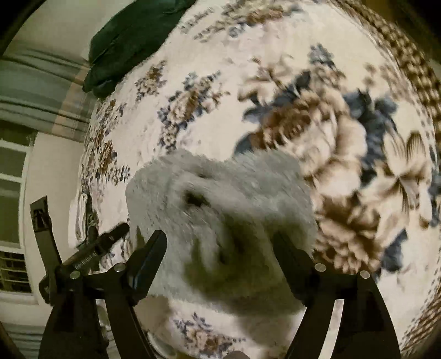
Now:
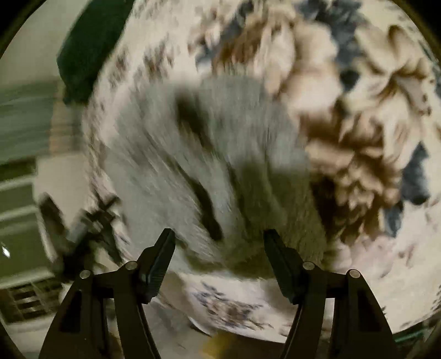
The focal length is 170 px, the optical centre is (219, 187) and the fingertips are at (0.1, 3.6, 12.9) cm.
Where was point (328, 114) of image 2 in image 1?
[345, 202]
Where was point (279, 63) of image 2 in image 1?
[320, 151]
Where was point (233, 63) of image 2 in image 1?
[280, 134]
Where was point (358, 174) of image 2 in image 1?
[354, 248]
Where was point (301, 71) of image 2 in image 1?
[335, 163]
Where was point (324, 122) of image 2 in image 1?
[340, 208]
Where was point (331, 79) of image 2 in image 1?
[355, 175]
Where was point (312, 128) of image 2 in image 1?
[330, 211]
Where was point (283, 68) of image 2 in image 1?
[322, 156]
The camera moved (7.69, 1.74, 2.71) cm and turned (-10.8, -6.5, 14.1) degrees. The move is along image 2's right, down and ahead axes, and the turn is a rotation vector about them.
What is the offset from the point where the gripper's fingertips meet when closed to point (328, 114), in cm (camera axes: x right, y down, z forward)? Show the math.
Same point in image 1: (345, 202)
Lens distortion: too large to triangulate
Estimated depth ≈ 13.5 cm
Right of the camera ≈ 11.2 cm
Down from the camera ≈ -7.4 cm
Offset = (right, down, depth) - fingertips = (11.2, -7.4, 13.5) - (0.1, 3.6, 12.9) = (11.1, -11.0, 0.6) cm
Would closing now pinch that exact spot? no
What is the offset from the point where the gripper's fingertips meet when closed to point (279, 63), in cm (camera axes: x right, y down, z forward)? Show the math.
Same point in image 1: (320, 151)
Lens distortion: too large to triangulate
Estimated depth ≈ 15.1 cm
Right of the camera ≈ 7.0 cm
Down from the camera ≈ -14.5 cm
Offset = (right, down, depth) - fingertips = (7.0, -14.5, 15.1) - (0.1, 3.6, 12.9) = (6.9, -18.1, 2.2) cm
Would closing now pinch that exact spot? no
